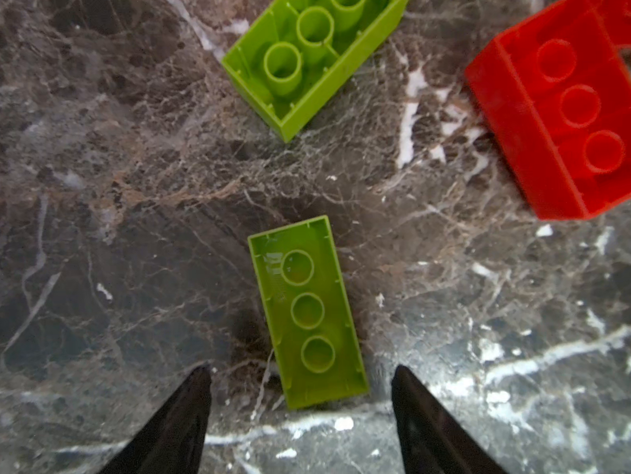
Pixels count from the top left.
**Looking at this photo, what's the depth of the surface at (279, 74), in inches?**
3.9 in

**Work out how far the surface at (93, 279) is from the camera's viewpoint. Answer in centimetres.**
11.5 cm

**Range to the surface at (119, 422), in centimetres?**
11.6 cm

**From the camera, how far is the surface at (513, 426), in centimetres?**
11.7 cm

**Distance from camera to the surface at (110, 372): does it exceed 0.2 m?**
No

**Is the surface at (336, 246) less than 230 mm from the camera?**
Yes

